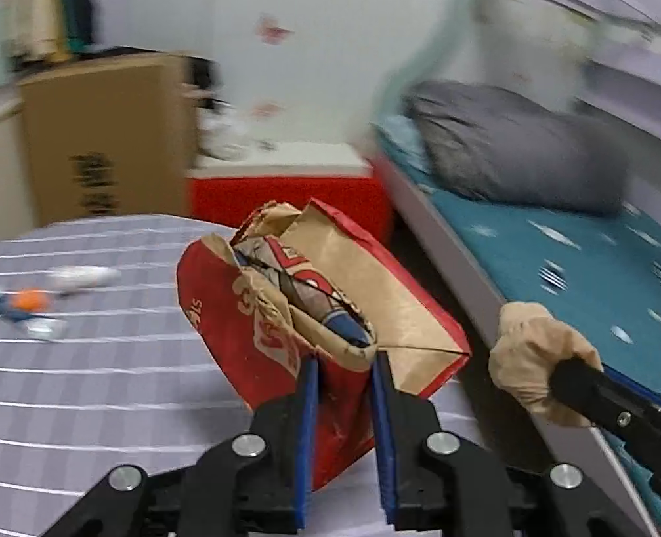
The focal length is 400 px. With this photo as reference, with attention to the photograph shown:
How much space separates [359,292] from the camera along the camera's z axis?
148mm

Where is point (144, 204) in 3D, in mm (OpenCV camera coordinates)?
(-527, -181, 1047)

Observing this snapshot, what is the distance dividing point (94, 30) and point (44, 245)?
1.176 m

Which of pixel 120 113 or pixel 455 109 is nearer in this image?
pixel 120 113

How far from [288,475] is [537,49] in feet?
7.258

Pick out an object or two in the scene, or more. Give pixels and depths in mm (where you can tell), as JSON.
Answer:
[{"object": "round checked table", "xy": [8, 417]}, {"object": "orange ball", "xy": [29, 299], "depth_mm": 294}, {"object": "white bottle", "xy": [81, 277], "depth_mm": 323}, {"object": "wad", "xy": [534, 351], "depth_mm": 143}]

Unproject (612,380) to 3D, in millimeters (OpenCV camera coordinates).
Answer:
(104, 42, 118)

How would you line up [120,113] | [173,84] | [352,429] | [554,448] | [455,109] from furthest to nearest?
1. [455,109]
2. [173,84]
3. [120,113]
4. [554,448]
5. [352,429]

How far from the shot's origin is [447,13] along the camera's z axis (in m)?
1.495

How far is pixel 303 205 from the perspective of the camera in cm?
154.3

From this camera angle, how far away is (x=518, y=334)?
0.148 meters

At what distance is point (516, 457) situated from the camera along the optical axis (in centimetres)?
95.6

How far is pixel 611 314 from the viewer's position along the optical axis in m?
0.837

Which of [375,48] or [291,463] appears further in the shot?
[375,48]

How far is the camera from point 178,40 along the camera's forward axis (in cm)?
137.8

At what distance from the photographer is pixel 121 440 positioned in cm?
22.0

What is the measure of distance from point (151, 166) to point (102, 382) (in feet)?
2.882

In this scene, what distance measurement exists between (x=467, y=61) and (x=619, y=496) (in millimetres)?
1804
